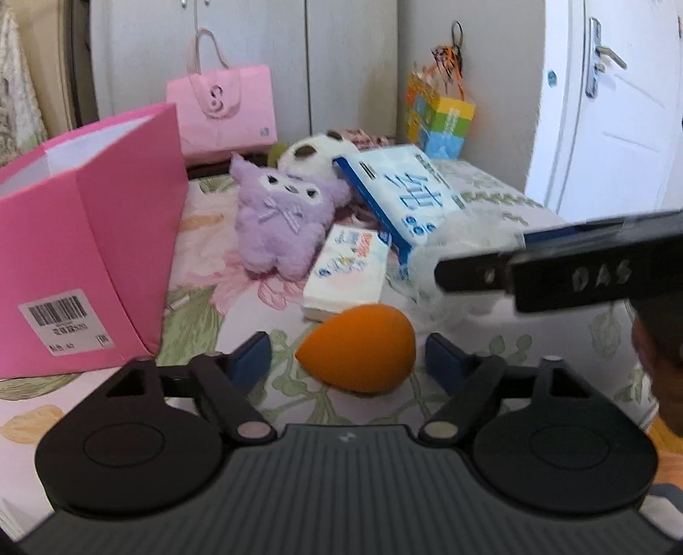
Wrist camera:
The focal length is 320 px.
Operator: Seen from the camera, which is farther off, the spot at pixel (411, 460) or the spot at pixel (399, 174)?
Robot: the spot at pixel (399, 174)
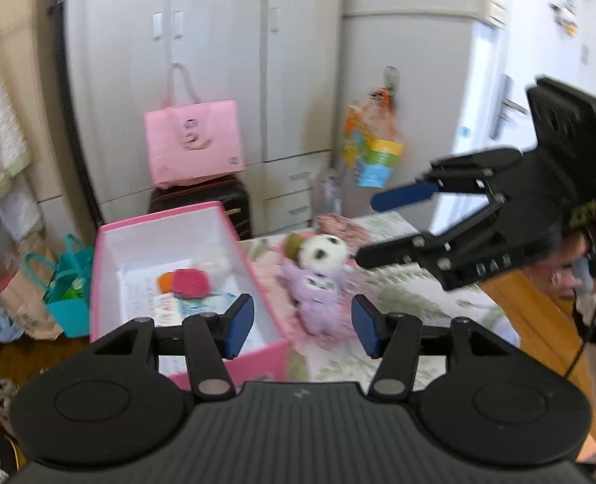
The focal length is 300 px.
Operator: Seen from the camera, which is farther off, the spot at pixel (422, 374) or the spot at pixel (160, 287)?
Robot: the spot at pixel (160, 287)
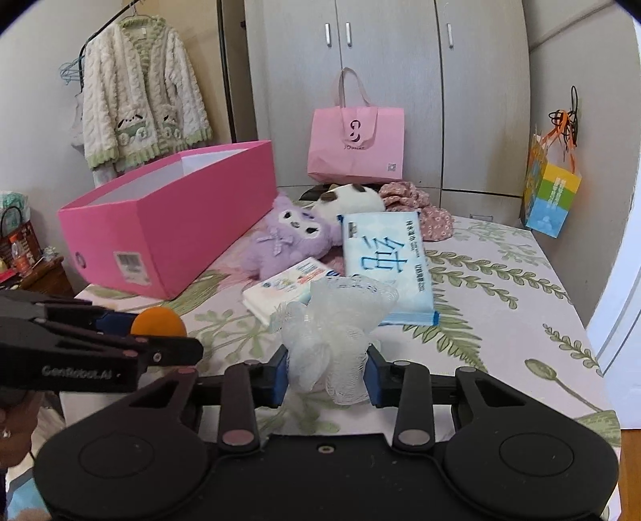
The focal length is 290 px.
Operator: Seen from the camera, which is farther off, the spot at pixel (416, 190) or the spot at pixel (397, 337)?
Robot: the spot at pixel (416, 190)
